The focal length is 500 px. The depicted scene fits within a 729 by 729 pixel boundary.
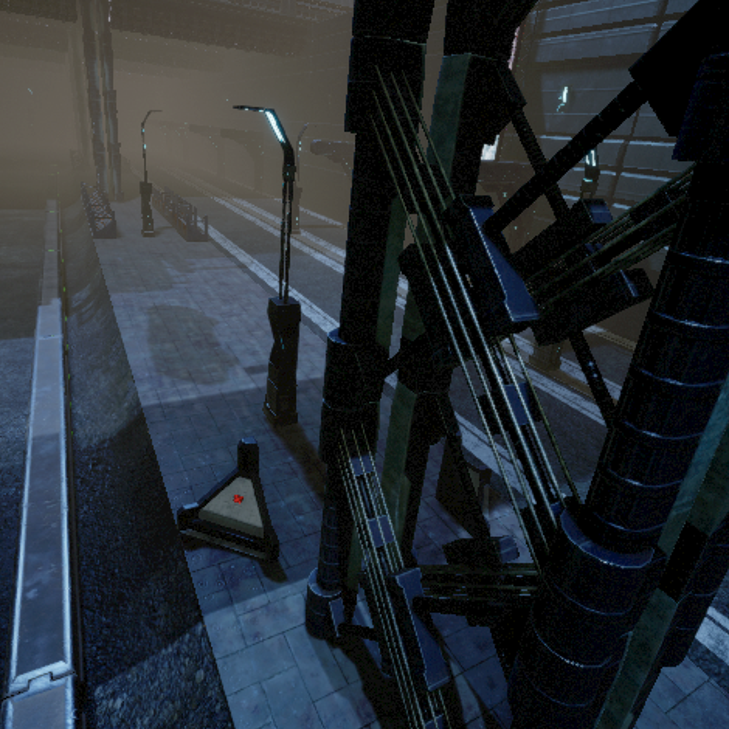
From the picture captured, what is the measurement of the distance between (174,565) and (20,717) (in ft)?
7.01

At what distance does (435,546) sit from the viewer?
291 inches

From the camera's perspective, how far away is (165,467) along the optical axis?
8.25 metres

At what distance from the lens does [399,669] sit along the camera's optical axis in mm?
4304

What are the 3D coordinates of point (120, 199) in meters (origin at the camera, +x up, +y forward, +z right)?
(10.74, 30.79, -15.88)

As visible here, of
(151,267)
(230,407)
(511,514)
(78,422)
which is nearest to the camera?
(511,514)

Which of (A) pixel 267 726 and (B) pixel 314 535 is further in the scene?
(B) pixel 314 535

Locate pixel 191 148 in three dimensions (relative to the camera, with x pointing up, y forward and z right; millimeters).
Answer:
(29261, 64092, -23428)

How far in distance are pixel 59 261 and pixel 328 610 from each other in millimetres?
19422

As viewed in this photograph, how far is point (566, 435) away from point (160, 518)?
26.1 ft

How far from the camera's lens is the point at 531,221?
61.4 ft

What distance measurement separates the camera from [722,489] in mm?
2720

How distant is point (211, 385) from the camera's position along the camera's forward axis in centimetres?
1088

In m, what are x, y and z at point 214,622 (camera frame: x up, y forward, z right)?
(-2.99, 5.92, -1.76)

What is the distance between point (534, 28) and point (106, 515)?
2001 cm

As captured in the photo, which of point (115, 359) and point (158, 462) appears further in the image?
point (115, 359)

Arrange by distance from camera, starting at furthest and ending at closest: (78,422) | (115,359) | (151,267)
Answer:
1. (151,267)
2. (115,359)
3. (78,422)

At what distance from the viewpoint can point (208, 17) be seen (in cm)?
2882

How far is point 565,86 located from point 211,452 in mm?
16800

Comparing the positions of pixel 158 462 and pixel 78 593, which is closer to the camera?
pixel 78 593

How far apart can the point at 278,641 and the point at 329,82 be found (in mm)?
32348

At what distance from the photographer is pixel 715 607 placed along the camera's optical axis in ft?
23.1

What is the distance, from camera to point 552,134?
17952 mm
